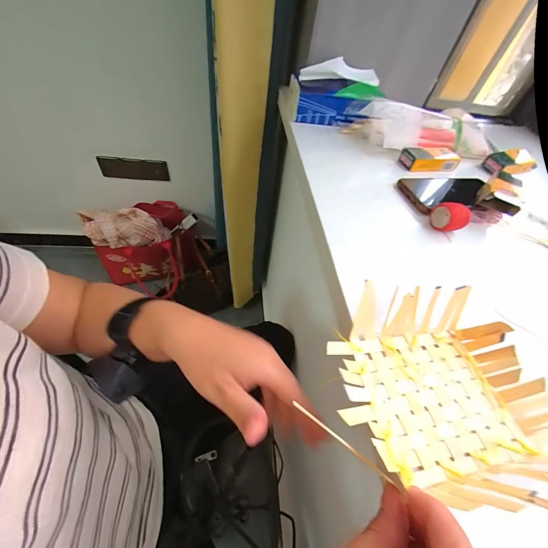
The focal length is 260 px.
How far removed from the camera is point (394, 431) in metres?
0.180

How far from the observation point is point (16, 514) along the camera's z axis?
166 millimetres

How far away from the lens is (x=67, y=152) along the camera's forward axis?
92.7 centimetres

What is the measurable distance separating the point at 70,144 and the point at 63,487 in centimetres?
109.5

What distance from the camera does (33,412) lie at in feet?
0.644

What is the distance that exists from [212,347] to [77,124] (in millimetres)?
1030

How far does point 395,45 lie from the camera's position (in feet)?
1.669

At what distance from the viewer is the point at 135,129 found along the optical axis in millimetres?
827

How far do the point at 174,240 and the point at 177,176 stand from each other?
25.5 cm

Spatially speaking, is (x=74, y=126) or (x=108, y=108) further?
(x=74, y=126)

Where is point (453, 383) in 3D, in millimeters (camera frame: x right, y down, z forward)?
(147, 90, 210)

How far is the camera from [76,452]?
0.222 metres

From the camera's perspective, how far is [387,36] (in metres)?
0.495

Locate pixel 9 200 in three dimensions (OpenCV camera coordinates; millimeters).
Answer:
(-1067, -297, 1036)

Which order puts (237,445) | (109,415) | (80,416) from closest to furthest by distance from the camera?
(80,416) < (109,415) < (237,445)

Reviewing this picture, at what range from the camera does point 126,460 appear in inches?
11.50

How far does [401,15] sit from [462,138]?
0.254 meters

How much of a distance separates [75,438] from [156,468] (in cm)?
19.8

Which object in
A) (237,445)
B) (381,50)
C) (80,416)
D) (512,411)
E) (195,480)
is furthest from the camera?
(381,50)

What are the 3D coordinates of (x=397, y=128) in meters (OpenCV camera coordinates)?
(0.203, -0.239, 0.420)

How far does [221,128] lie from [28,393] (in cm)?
68.4

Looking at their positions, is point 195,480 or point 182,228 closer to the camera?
point 195,480

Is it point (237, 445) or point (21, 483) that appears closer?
point (21, 483)
